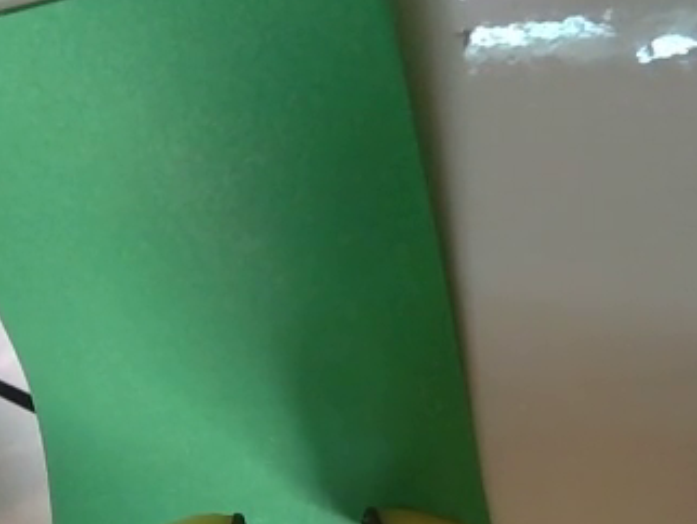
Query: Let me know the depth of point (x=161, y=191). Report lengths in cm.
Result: 9.9
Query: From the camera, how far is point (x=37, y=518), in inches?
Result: 6.5
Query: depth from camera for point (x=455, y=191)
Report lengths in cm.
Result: 7.4
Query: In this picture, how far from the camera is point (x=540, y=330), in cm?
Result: 7.3
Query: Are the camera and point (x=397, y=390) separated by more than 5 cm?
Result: yes
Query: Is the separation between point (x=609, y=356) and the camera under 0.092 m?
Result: yes
